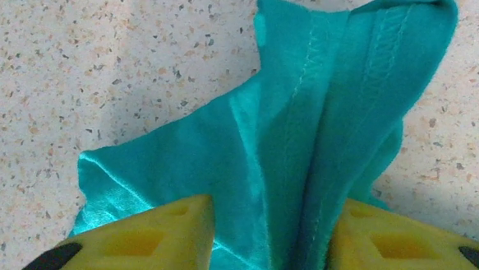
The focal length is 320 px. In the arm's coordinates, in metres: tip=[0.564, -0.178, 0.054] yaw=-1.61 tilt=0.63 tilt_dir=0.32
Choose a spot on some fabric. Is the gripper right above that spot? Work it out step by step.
Fabric: pixel (301, 138)
Spot straight below the gripper: (289, 190)
Offset right in the picture ≈ 0.011 m
Offset up in the picture ≈ 0.021 m
Picture right, in the arm's axes = (cos(yaw), sin(yaw)) = (cos(-1.61), sin(-1.61)) = (-0.039, -0.999)
Picture up, in the arm's axes = (-sin(yaw), cos(yaw)) = (0.999, -0.039)
Move = offset right × picture right + offset up × picture up = 0.011 × (-0.039, -0.999) + 0.021 × (0.999, -0.039) = (0.021, -0.012) m
New position = tip + move = (0.564, -0.178) + (0.021, -0.012) = (0.585, -0.190) m
Length of the move = √(0.021² + (-0.012)²) = 0.024 m
Lined up (within 0.02 m)? 0.024 ≥ 0.02, so no
